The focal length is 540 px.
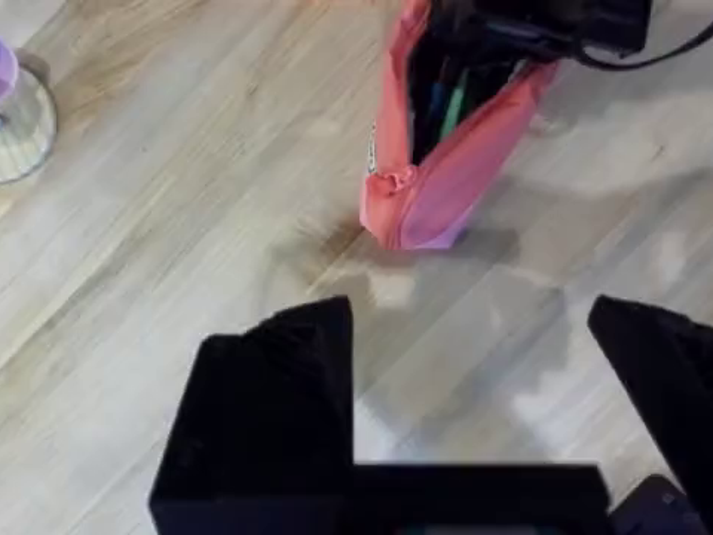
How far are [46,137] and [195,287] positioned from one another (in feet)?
0.577

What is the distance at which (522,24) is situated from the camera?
0.895 ft

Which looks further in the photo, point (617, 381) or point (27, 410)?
point (27, 410)

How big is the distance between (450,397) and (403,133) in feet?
0.691

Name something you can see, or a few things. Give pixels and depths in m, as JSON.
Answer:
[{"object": "round coaster", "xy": [6, 141], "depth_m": 0.448}, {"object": "bag", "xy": [447, 109], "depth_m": 0.366}]

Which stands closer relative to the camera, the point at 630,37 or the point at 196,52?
the point at 630,37

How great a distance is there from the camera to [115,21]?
0.454m

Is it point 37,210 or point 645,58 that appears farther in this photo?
point 37,210

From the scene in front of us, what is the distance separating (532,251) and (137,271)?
321 millimetres

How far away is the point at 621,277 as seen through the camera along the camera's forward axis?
42.3 cm

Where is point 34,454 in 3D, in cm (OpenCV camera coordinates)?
(-26.9, 15.6, 44.7)

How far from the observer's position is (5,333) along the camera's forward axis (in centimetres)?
45.2

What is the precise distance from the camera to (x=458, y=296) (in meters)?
0.430

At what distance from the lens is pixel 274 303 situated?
1.440ft

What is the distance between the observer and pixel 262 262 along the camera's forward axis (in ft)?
1.444

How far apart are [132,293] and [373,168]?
0.738 feet

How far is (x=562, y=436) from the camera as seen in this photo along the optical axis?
1.384ft

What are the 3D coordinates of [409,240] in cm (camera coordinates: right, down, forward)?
(3.8, -2.0, 38.9)
